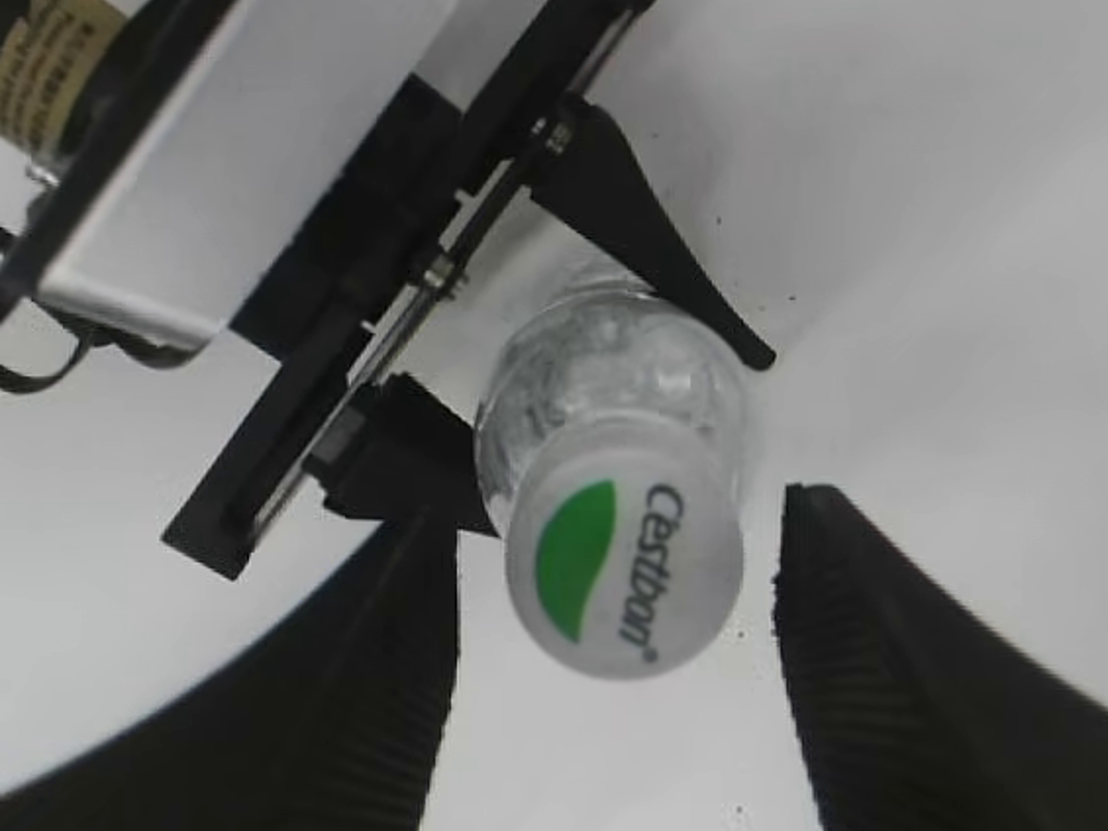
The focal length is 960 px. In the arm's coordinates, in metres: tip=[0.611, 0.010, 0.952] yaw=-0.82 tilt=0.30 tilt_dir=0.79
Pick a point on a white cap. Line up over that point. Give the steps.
White cap: pixel (624, 545)
Going straight down, the gripper lands at: (623, 561)
Offset right in the picture ≈ 0.000 m
Offset up in the picture ≈ 0.003 m
Picture right, in the arm's axes = (cos(yaw), sin(yaw)) = (cos(-0.82), sin(-0.82)) = (0.682, -0.731)
Picture up, in the arm's axes = (-sin(yaw), cos(yaw)) = (0.731, 0.682)
Move = offset right · picture right + offset up · picture up = 0.000 · (0.682, -0.731) + 0.003 · (0.731, 0.682) = (0.002, 0.002) m
Goal = tip + move = (0.611, 0.010) + (0.002, 0.002) = (0.613, 0.012) m
Length of the move = √(0.002² + 0.002²) = 0.003 m
Lined up before moving (within 0.02 m)? 0.003 < 0.02, so yes
